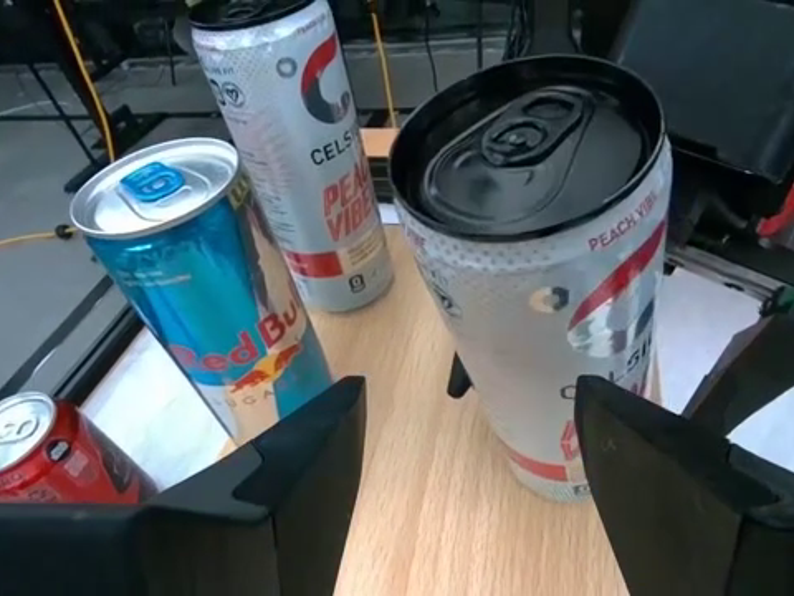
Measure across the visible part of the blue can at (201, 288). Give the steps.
Physical size ≈ 4.9 cm
Edge pixels: (145, 325), (273, 242)
Apparent size = √((273 − 145)² + (325 − 242)²) = 153 px
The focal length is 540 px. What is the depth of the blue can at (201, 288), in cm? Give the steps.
Distance = focal length × physical size / apparent size = 540 × 4.9 / 153 = 17.3 cm
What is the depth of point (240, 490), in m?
0.06
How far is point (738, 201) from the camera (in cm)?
15.9
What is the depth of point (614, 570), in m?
0.18
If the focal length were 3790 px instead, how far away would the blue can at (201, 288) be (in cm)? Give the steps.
Distance = focal length × physical size / apparent size = 3790 × 4.9 / 153 = 121.4 cm
